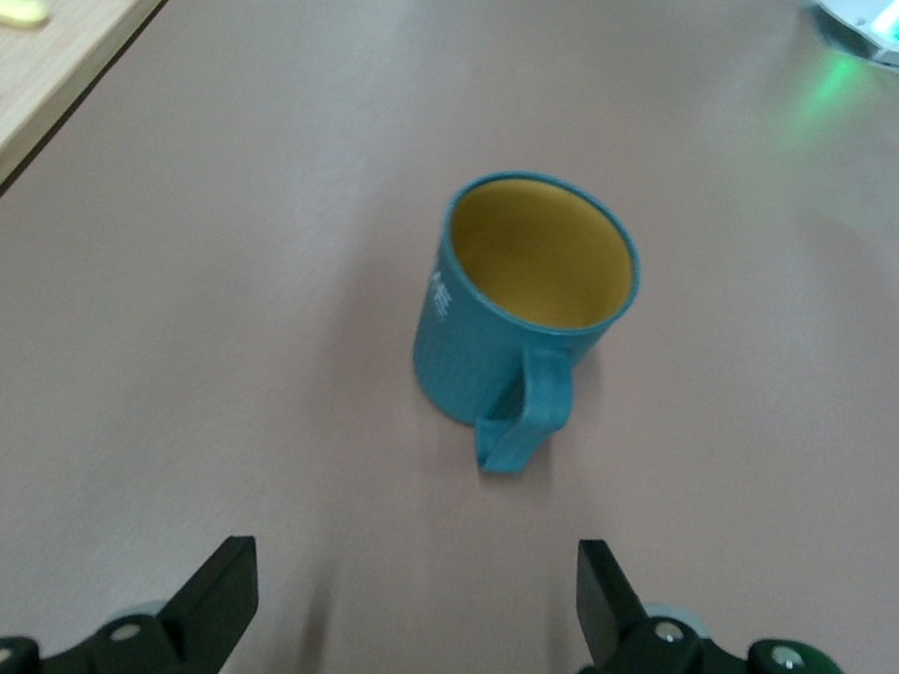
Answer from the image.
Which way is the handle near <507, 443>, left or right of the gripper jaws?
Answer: right
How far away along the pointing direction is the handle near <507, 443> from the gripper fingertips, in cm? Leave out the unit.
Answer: 5.3
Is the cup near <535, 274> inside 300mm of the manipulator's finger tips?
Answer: Yep.
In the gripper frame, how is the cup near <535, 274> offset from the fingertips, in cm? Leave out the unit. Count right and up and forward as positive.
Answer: [4.9, 8.6, 10.3]
